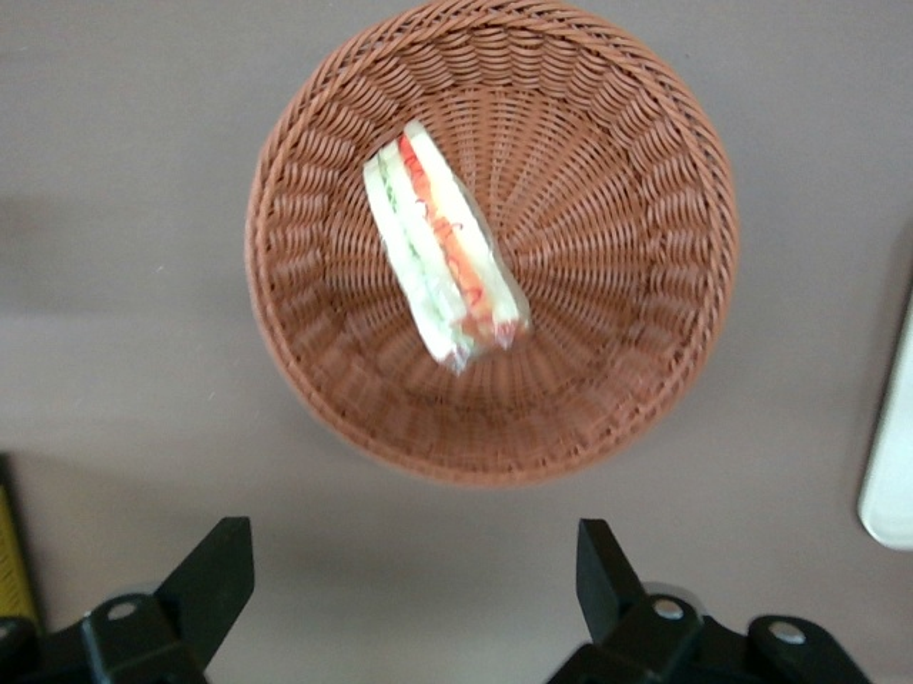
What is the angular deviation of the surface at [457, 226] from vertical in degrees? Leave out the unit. 51
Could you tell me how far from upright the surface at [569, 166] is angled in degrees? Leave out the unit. 87
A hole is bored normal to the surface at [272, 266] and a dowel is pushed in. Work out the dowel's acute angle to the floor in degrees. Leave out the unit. 25
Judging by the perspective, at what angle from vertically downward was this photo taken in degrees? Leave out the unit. 16
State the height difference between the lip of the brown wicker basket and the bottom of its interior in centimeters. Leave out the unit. 4.5
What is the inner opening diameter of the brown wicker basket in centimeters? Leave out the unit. 27.1
